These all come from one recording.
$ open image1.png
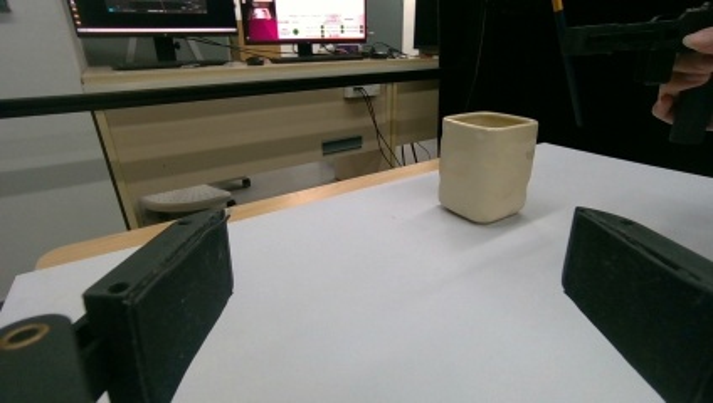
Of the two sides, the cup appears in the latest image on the right.
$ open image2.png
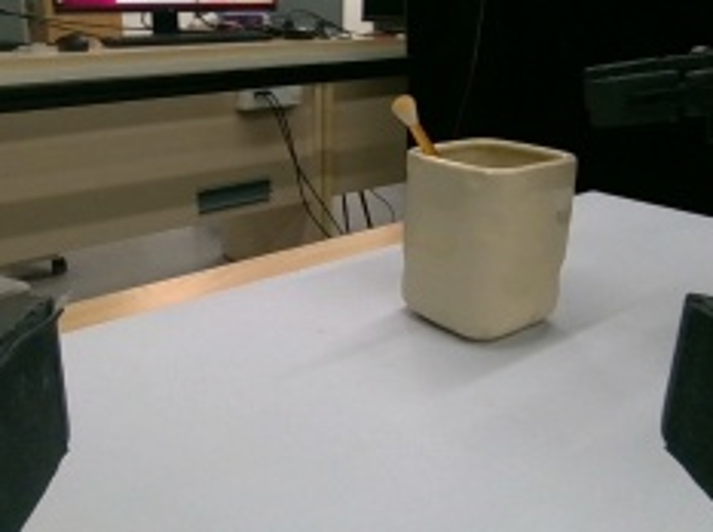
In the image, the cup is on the right.
